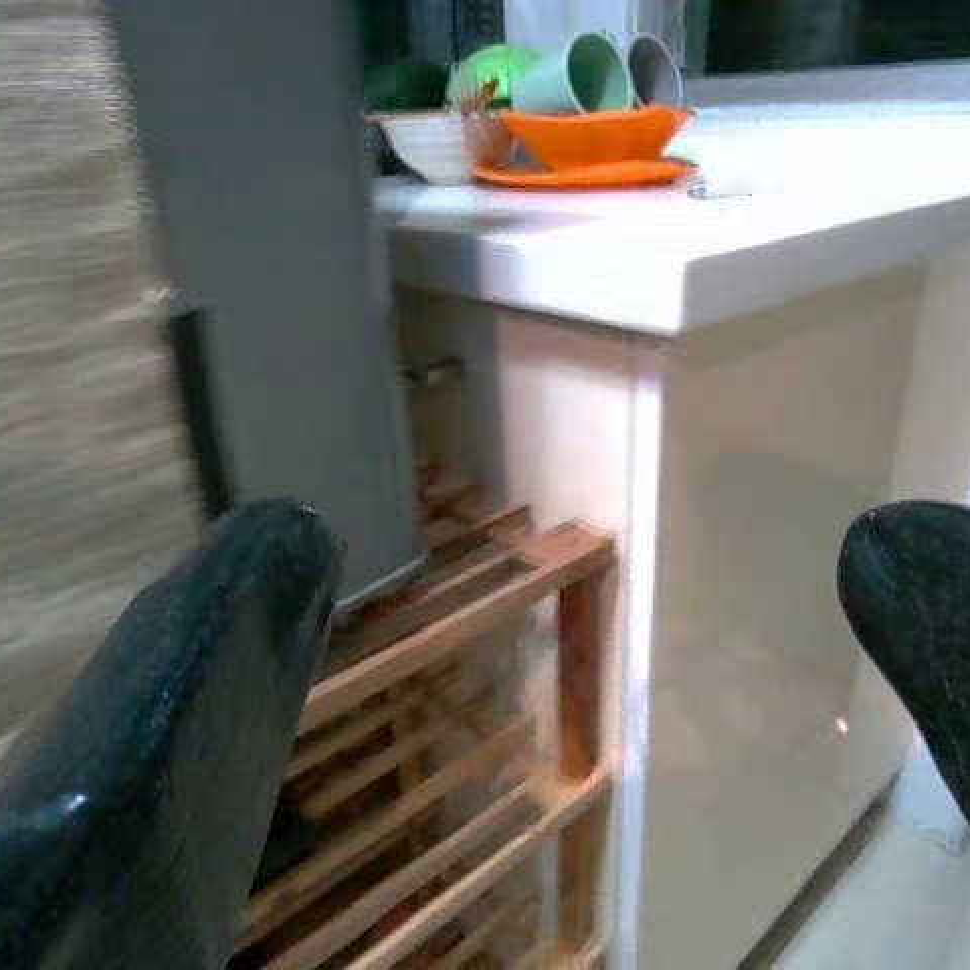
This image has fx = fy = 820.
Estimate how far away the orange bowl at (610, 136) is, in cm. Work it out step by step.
Actual size ≈ 14.7 cm
Edges: (519, 141), (674, 134)
Apparent size = √((674 − 519)² + (141 − 134)²) = 155 px
Depth = focal length × actual size ÷ apparent size = 820 × 14.7 ÷ 155 = 77.8 cm
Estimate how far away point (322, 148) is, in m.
0.31
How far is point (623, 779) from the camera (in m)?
0.53
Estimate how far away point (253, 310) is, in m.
0.30
